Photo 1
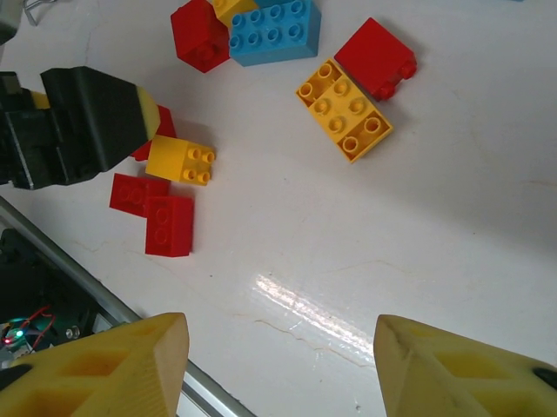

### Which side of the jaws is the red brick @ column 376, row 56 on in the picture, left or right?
right

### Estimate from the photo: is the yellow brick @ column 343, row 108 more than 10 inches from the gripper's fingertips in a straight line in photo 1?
no

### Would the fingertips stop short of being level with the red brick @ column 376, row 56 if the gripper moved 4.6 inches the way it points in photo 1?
yes

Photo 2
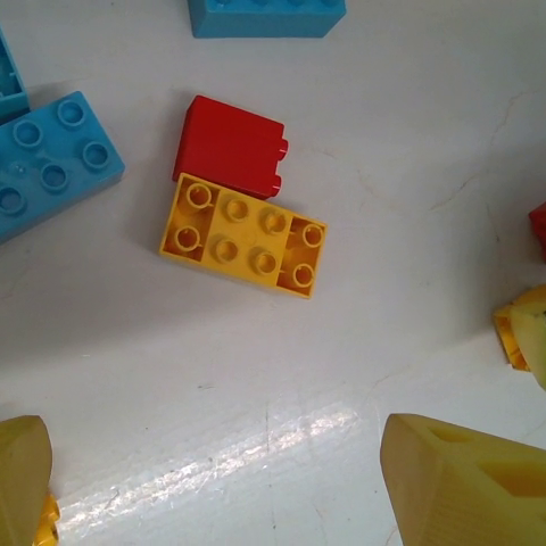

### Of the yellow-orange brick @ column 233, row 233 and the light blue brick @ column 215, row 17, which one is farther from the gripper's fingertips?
the light blue brick

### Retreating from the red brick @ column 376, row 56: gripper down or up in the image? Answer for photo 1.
down

